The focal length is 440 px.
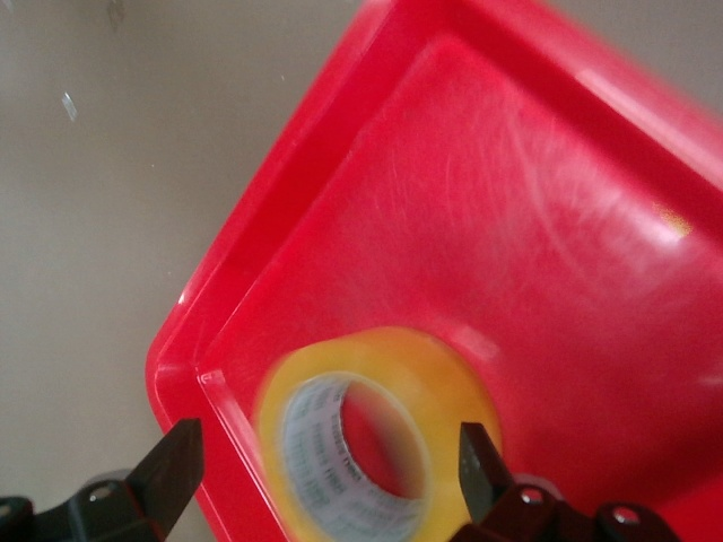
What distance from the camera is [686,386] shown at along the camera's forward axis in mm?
165

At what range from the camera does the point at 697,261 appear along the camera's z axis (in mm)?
161

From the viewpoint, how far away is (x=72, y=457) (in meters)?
0.448

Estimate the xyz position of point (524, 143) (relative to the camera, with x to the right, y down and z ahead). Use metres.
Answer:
(0.071, -0.057, 0.193)

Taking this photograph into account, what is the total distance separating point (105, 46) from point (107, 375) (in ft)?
0.978

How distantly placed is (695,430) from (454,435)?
9.0cm

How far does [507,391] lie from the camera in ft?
0.665

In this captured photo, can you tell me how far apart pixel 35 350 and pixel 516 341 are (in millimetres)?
532

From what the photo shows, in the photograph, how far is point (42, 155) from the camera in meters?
0.463

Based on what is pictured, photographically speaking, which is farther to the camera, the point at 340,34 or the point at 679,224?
the point at 340,34

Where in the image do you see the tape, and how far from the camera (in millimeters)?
(373,434), 244 millimeters

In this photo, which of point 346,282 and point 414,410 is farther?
point 346,282

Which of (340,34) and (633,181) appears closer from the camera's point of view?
(633,181)

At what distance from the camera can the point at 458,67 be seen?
0.683 feet

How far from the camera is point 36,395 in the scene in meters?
0.492

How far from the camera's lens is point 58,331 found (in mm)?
457

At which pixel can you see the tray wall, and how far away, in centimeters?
(260, 283), 28.9 centimeters

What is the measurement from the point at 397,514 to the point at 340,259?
0.449 ft

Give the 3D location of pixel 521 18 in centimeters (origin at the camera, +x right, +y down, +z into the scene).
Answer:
(6.1, -9.9, 16.8)
